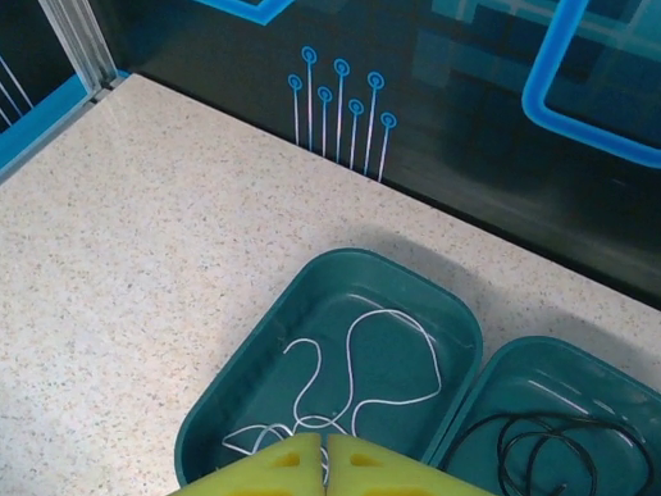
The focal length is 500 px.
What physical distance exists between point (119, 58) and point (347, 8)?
1.264 ft

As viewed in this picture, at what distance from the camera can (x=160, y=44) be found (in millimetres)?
607

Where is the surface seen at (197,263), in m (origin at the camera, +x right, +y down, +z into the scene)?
(-0.136, 0.016, 0.512)

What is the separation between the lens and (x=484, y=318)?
47.9 centimetres

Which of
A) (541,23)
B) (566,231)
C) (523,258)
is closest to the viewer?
(541,23)

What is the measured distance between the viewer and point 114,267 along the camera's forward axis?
0.509 metres

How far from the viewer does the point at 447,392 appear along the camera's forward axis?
41.7 cm

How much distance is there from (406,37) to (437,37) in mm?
27

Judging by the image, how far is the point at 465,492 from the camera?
6.8 cm

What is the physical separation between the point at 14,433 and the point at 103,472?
9.0 cm

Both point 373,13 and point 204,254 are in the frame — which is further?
point 204,254

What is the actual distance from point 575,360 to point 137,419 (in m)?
0.370

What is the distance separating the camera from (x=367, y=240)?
527 mm

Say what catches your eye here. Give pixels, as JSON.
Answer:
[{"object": "black cable", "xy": [561, 456]}]

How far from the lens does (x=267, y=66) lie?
538 mm

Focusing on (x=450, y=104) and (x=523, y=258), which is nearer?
(x=450, y=104)

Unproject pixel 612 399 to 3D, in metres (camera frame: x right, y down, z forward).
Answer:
(0.228, 0.122, 0.401)

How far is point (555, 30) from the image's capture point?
0.360 m
